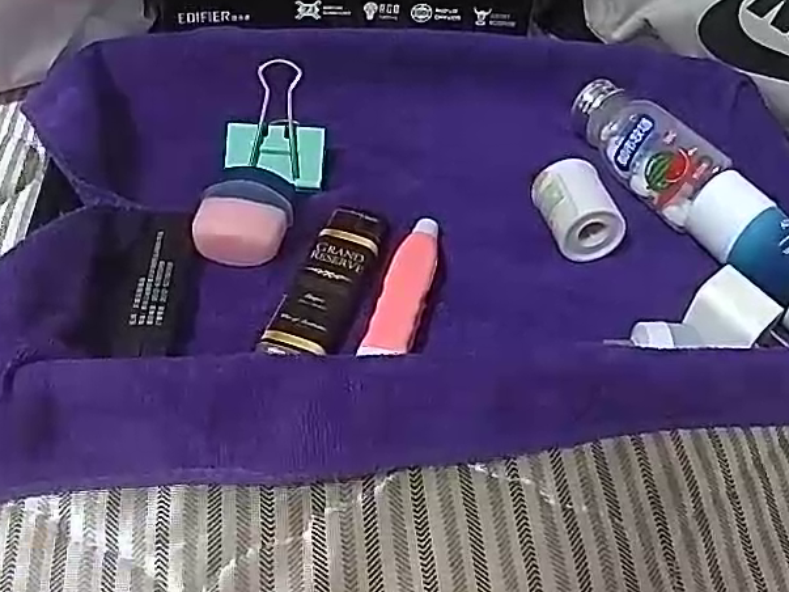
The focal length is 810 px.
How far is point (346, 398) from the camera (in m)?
0.232
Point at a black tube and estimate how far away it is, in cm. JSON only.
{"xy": [155, 288], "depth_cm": 27.5}
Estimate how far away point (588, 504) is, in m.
0.244
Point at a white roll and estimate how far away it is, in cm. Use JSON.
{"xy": [580, 210], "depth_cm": 28.6}
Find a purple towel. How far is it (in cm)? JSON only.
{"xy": [427, 406], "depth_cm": 23.6}
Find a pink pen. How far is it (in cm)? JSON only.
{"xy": [403, 288], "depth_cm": 27.5}
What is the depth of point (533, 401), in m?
0.239
